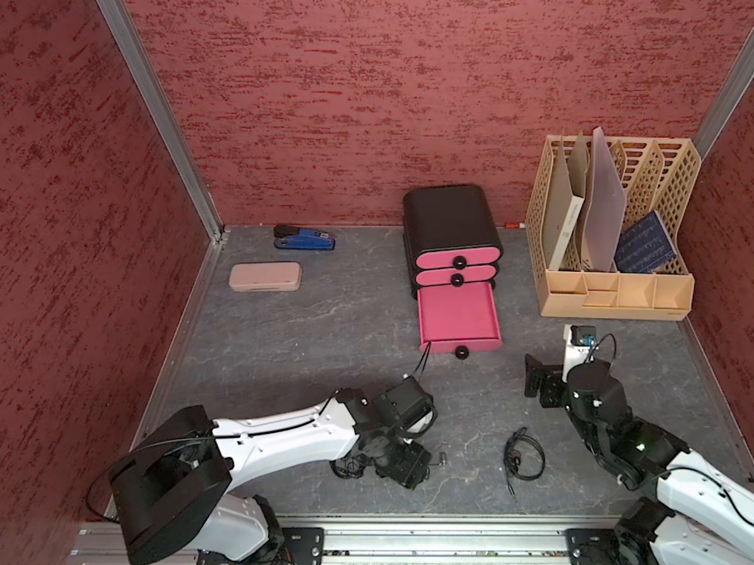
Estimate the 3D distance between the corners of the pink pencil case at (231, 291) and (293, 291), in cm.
14.8
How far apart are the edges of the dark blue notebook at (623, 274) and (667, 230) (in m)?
0.132
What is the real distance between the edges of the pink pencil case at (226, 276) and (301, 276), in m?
0.180
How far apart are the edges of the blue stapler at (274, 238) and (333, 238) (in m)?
0.153
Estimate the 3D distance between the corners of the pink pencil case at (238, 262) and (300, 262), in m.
0.150
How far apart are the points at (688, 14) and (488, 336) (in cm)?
72.7
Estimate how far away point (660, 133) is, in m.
1.055
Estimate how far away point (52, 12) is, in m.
0.707
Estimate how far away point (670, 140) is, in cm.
105.5
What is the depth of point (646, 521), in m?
0.662
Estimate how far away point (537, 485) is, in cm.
82.8
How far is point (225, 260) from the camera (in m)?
1.171
